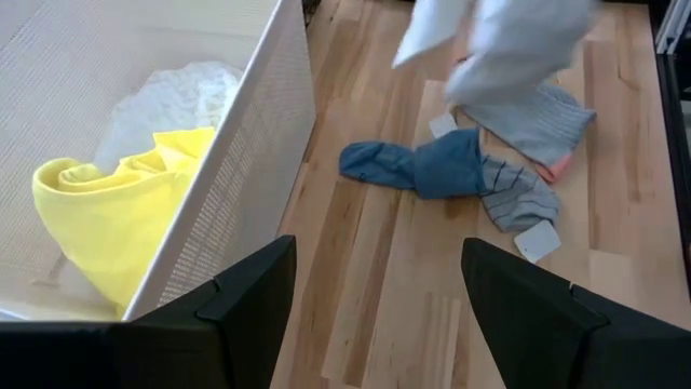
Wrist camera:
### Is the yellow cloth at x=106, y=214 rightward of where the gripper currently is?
Nope

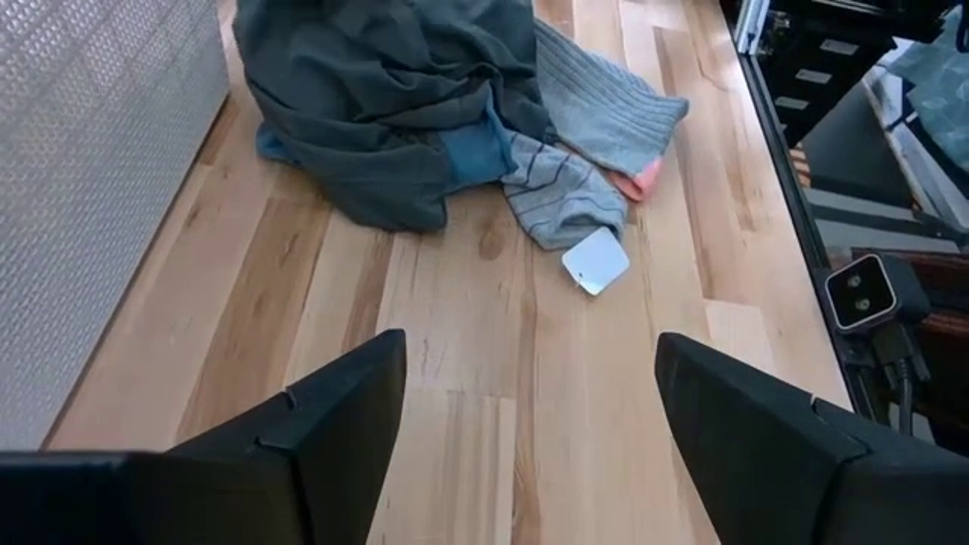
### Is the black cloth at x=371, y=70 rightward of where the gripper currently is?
Nope

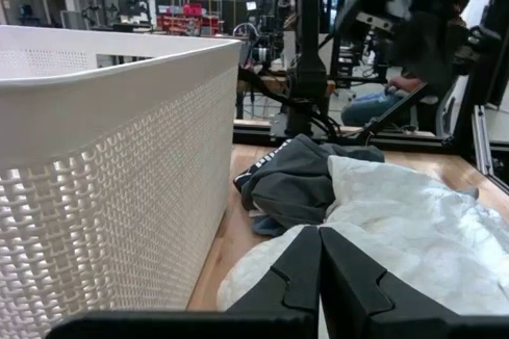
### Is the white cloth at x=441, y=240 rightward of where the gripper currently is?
Yep

